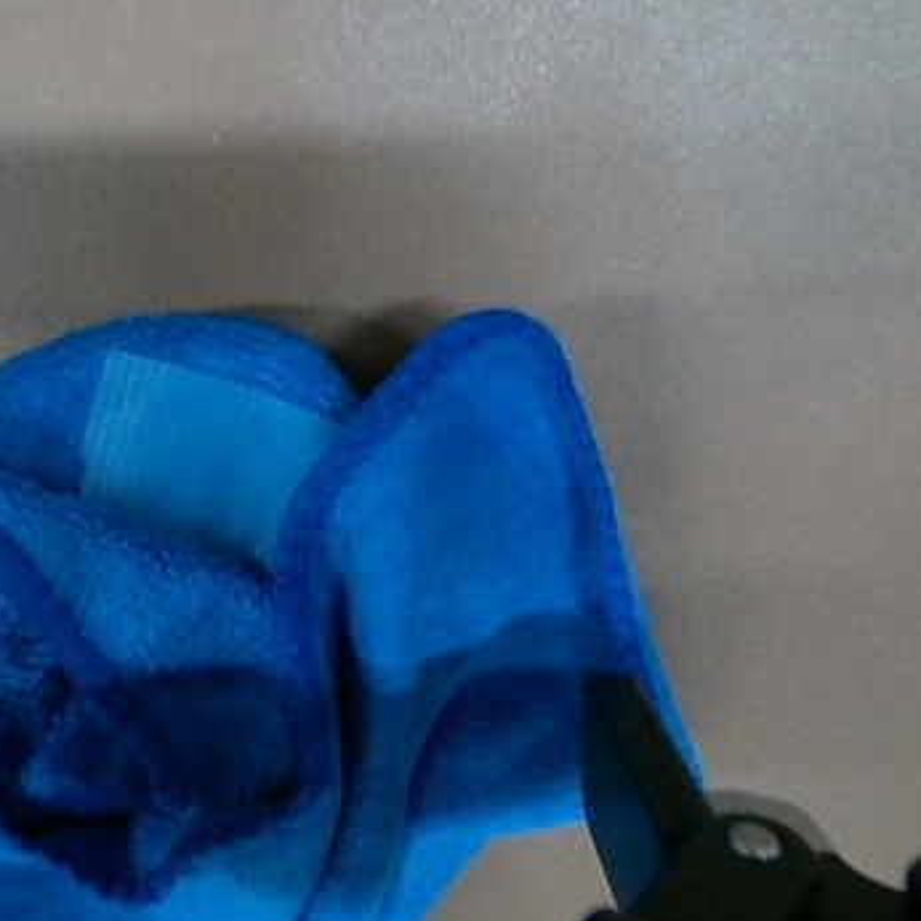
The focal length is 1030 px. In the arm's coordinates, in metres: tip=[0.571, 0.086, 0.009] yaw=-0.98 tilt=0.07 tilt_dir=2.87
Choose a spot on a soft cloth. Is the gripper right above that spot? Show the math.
Soft cloth: pixel (262, 608)
Where the gripper would land: (279, 695)
Offset right in the image: about 0.000 m
Offset up in the image: about 0.024 m
Image right, in the arm's axes = (cos(yaw), sin(yaw)) = (cos(-0.98), sin(-0.98)) = (0.557, -0.830)
Image up, in the arm's axes = (-sin(yaw), cos(yaw)) = (0.830, 0.557)
Move = offset right * image right + offset up * image up = 0.000 * (0.557, -0.830) + 0.024 * (0.830, 0.557) = (0.020, 0.013) m
Target = tip + move = (0.571, 0.086) + (0.020, 0.013) = (0.591, 0.099) m
Length of the move = sqrt(0.020^2 + 0.013^2) = 0.024 m
Lined up (within 0.02 m)? 0.024 >= 0.02, so no
